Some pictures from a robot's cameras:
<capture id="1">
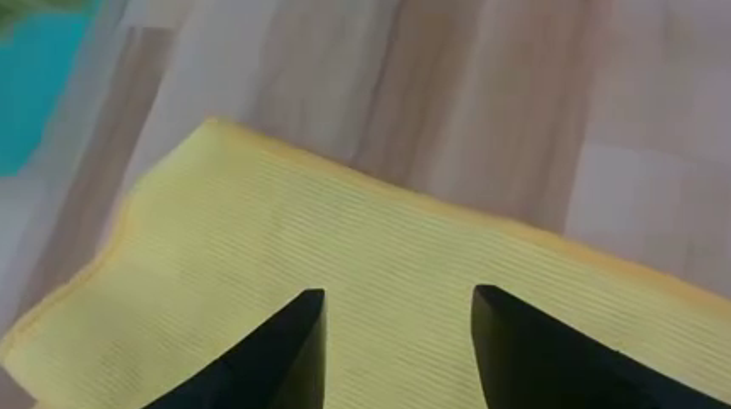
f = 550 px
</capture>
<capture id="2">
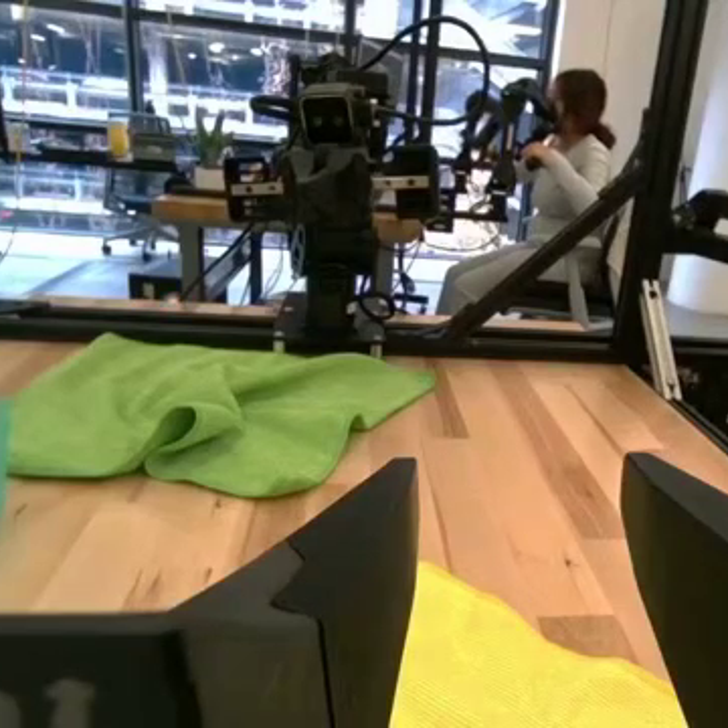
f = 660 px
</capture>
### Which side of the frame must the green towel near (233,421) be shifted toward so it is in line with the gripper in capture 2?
Right.

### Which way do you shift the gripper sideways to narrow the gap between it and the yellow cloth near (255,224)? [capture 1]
Left.

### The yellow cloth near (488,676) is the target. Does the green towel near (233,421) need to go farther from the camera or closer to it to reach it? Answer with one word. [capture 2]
Closer.

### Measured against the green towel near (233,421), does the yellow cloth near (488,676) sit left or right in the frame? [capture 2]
Right.

